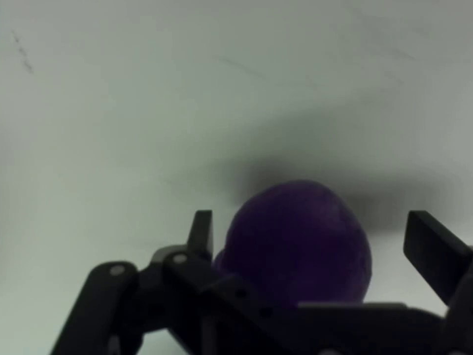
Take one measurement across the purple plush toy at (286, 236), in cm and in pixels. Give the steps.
True size ~ 6.1 cm
Opposite edges: (237, 212), (370, 278)
Size in the image = sqrt((370 - 237)**2 + (278 - 212)**2) = 148 px
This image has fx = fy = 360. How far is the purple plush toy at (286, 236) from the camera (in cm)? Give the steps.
Depth = focal length * true size / size in the image = 360 * 6.1 / 148 = 14.8 cm
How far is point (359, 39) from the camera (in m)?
0.16
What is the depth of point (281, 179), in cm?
18.5
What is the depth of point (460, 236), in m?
0.17
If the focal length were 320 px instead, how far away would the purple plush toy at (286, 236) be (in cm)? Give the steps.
Depth = focal length * true size / size in the image = 320 * 6.1 / 148 = 13.2 cm
